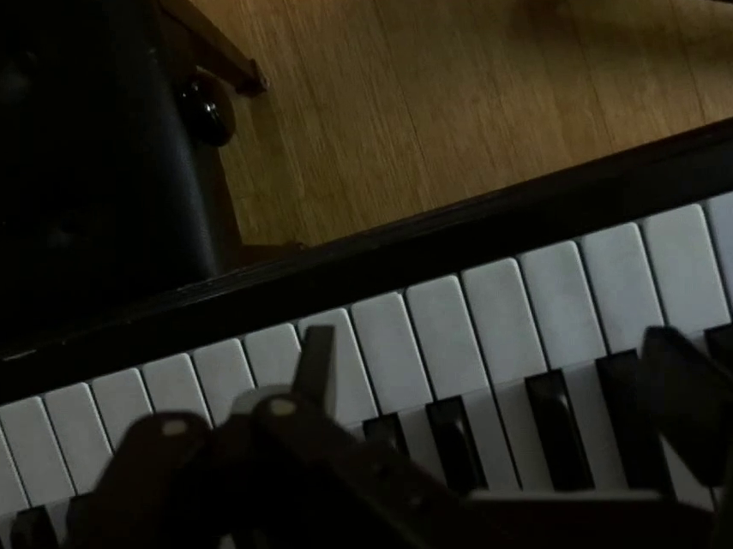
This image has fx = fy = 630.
How far does the white key at x=350, y=353 lie from the point of view of this shot? 25.8 cm
I'd like the distance from the camera to the spot at x=530, y=55. 96.7 cm
depth from camera for the spot at x=695, y=2 93.1 cm
Is the spot at x=248, y=46 set back farther from the camera than the spot at x=183, y=157? Reply YES or NO. YES
Tell me the distance between the camera and the spot at x=443, y=54. 98.5 cm
Check whether the spot at x=389, y=349 lies at a greater depth than the spot at x=315, y=152. Reply YES or NO. NO
How far from the white key at x=350, y=353 is the spot at x=530, y=55? 83.8 cm
